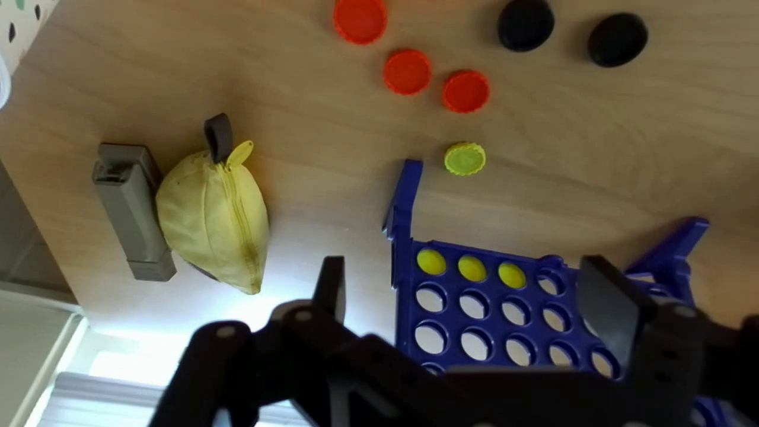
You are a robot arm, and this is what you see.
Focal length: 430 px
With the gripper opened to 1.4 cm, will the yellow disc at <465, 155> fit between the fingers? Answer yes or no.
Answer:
no
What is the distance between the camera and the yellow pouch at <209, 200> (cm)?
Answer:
34.3 cm
